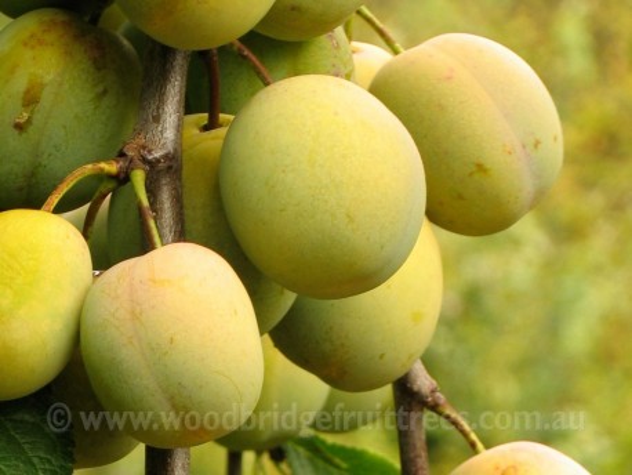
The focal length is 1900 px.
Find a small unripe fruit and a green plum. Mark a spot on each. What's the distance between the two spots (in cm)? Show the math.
Small unripe fruit: pixel (173, 345), depth: about 35.3 cm
Green plum: pixel (322, 185), depth: about 37.5 cm
Difference across the image: about 4.1 cm
Depth difference = 37.5 - 35.3 = 2.2 cm
Straight-line distance = sqrt(difference across the image^2 + depth difference^2) = sqrt(4.1^2 + 2.2^2) = 4.7 cm
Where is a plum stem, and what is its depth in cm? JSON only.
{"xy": [433, 402], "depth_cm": 47.5}
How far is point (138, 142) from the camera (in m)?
0.387
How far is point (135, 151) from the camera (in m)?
0.385
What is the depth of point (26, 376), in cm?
35.8
